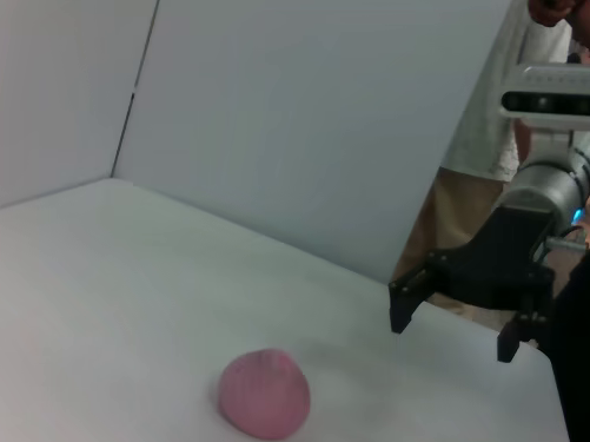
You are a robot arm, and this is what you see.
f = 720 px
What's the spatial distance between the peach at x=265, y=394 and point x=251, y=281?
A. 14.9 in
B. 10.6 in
B
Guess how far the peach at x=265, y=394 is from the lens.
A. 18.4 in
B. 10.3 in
A
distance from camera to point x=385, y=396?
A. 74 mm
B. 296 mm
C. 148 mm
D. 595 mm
D
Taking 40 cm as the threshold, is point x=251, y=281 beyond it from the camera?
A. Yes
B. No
A
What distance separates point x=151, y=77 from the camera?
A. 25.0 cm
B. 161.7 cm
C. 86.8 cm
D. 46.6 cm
C
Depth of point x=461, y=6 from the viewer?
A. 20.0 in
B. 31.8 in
B
